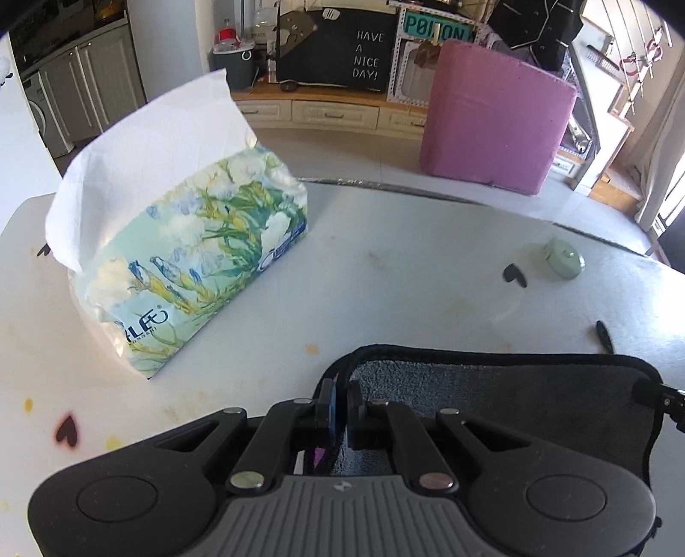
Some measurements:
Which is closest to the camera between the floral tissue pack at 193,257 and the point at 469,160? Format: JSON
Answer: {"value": "floral tissue pack at 193,257"}
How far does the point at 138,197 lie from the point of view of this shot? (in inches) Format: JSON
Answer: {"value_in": 6.0}
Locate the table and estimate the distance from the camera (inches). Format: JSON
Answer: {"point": [385, 266], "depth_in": 10.1}
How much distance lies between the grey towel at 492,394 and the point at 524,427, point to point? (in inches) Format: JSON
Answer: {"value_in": 1.4}
